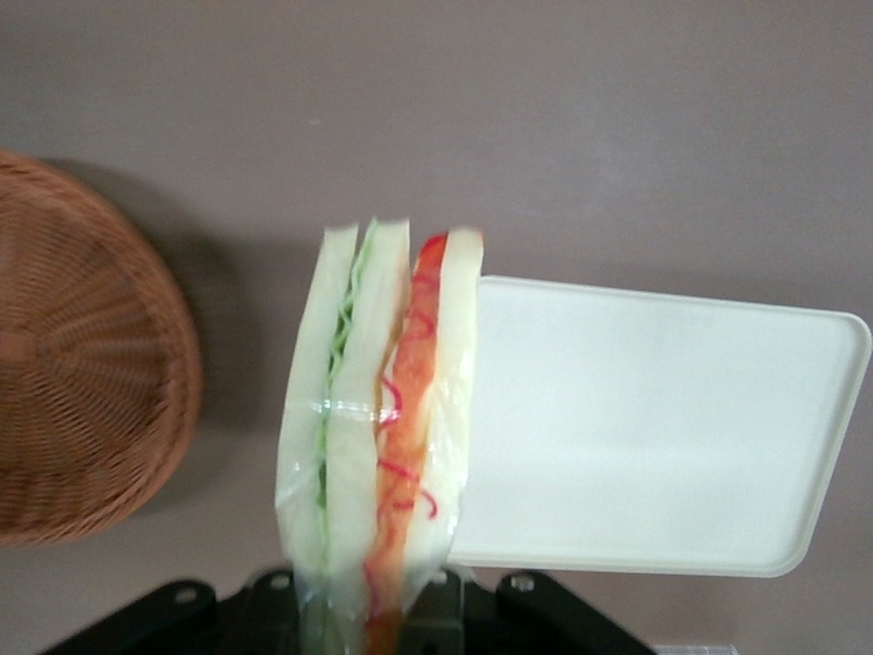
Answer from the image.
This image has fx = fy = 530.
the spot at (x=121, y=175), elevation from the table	0 centimetres
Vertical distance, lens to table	43 centimetres
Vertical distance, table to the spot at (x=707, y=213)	0 centimetres
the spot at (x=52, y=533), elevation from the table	5 centimetres
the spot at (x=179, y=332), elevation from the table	6 centimetres
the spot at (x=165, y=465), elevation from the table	5 centimetres
